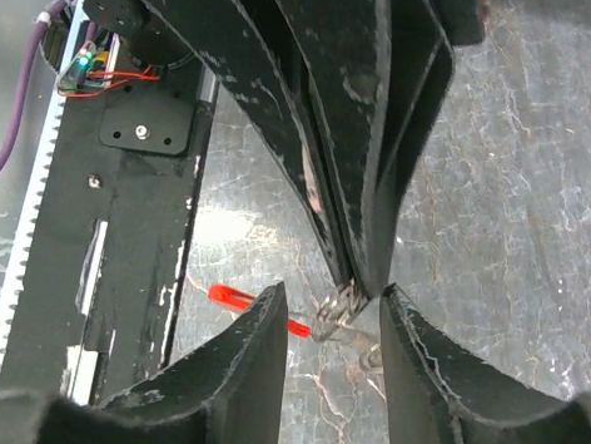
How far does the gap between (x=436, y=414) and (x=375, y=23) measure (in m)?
0.071

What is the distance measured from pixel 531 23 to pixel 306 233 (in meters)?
0.272

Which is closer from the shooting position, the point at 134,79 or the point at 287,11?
the point at 287,11

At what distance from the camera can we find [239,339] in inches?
4.06

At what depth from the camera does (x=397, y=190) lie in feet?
0.566

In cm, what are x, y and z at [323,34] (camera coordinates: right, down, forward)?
(0.6, -3.7, 10.7)

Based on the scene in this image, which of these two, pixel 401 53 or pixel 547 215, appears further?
pixel 547 215

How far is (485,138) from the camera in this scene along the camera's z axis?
437mm

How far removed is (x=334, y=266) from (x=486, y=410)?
0.324 feet

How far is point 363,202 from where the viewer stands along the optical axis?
0.472ft

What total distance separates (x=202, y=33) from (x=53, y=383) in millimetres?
359

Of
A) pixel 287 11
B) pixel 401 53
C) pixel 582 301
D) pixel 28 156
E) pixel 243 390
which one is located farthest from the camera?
pixel 28 156

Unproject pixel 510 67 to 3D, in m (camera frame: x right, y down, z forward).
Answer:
(0.184, -0.132, 0.452)

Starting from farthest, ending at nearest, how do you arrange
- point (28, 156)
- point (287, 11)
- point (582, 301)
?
point (28, 156), point (582, 301), point (287, 11)

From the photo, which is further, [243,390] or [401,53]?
[401,53]

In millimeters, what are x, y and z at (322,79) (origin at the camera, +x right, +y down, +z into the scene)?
(6, -31, 119)

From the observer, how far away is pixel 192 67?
44.8cm

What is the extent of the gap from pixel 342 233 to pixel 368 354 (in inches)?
10.42

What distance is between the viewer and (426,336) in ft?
0.333

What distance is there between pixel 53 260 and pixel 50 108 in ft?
0.408

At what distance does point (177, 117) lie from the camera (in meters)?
0.439

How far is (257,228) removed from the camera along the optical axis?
0.425 meters

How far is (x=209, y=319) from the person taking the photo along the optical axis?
41.0cm
